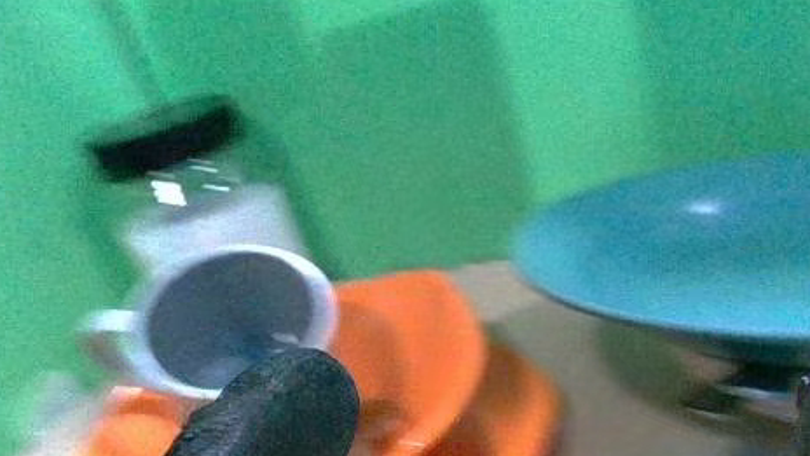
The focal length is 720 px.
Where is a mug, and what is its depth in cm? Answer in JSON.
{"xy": [222, 308], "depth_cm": 29.9}
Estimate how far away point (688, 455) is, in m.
0.286
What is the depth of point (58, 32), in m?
0.432
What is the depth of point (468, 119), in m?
0.427
